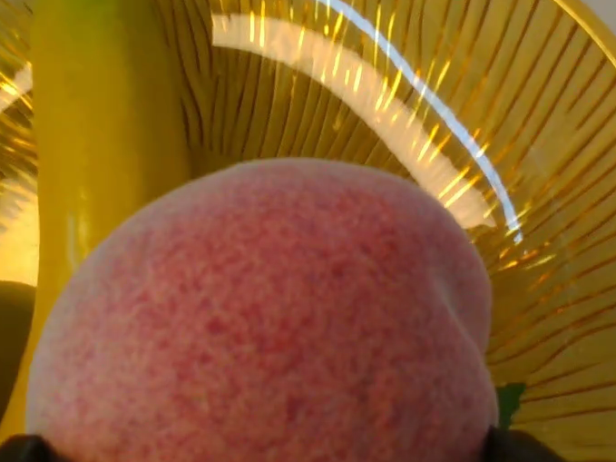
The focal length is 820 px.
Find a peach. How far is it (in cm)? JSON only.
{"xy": [267, 375], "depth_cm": 9.8}
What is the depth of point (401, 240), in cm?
10.9
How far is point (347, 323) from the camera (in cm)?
10.1
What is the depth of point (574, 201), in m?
0.176
